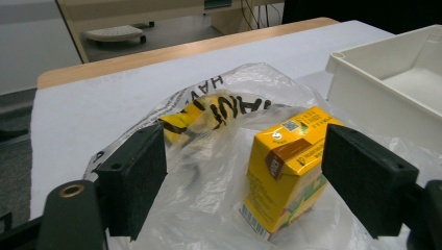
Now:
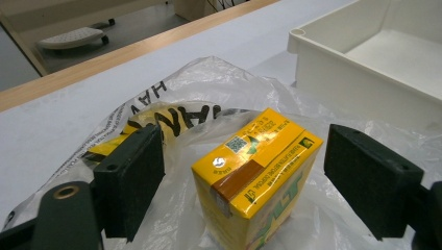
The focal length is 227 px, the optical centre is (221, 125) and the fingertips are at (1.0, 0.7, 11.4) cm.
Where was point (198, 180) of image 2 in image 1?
[258, 147]
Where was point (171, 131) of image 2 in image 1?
[232, 113]
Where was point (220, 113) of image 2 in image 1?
[270, 106]
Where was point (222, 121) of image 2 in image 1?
[273, 111]
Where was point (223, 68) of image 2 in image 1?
[272, 73]
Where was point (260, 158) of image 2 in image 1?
[308, 138]
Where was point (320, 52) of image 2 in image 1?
[357, 74]
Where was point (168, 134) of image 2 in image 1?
[230, 114]
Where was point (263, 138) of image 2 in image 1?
[311, 125]
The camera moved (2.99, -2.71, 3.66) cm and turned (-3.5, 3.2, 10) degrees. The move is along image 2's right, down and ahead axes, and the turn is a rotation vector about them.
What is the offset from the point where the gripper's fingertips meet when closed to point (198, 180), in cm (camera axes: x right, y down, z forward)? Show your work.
Match in image 1: (258, 147)
Lens distortion: small
Corrected for the turn = (258, 147) rotated by (3.5, -3.2, -10) degrees = (247, 127)
Shift in y = 127 - 180 = -53 px
Pixels from centre = 127 - 125 = 2 px
Depth = (focal length * move down - pixels from centre * move ahead) / shift = (227 * (-2.71) - 2 * 3.66) / (-53) = (-615.17 - 7.32) / (-53) = -622.49 / (-53) = 11.7 cm
Right of the camera = (x - centre x) * depth / focal length = (198 - 221) * 11.7 / 227 = -1.2 cm
Down from the camera = (y - centre y) * depth / focal length = (180 - 125) * 11.7 / 227 = 2.8 cm
Offset = (right, down, depth) - fingertips = (-1.2, 2.8, 11.7) - (1.0, 0.7, 11.4) = (-2.2, 2.1, 0.3) cm
Between the fingers? no
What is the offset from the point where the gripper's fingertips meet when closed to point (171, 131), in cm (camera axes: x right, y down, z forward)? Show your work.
Match in image 1: (232, 113)
Lens distortion: small
Corrected for the turn = (232, 113) rotated by (3.5, -3.2, -10) degrees = (216, 98)
Shift in x = 216 - 171 = 45 px
Pixels from centre = 216 - 221 = -5 px
Depth = (focal length * move right - pixels from centre * move ahead) / shift = (227 * 2.99 - (-5) * 3.66) / 45 = (678.73 - (-18.3)) / 45 = 697.03 / 45 = 15.5 cm
Right of the camera = (x - centre x) * depth / focal length = (171 - 221) * 15.5 / 227 = -3.4 cm
Down from the camera = (y - centre y) * depth / focal length = (131 - 125) * 15.5 / 227 = 0.4 cm
Offset = (right, down, depth) - fingertips = (-3.4, 0.4, 15.5) - (1.0, 0.7, 11.4) = (-4.4, -0.3, 4.1) cm
Between the fingers? no
